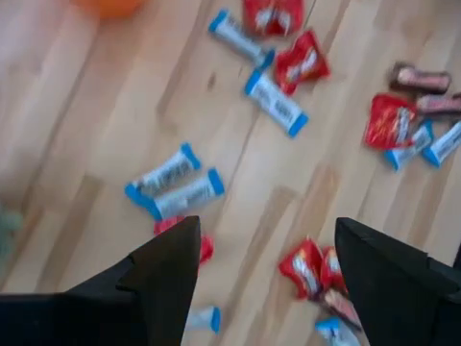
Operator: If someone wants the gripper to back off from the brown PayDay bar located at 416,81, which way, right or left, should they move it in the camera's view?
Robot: Left.
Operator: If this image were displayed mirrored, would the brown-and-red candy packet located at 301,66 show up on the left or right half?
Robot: Left.
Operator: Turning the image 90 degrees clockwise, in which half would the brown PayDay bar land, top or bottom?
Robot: Bottom.
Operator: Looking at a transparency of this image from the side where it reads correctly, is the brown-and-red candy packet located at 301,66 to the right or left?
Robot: Right.
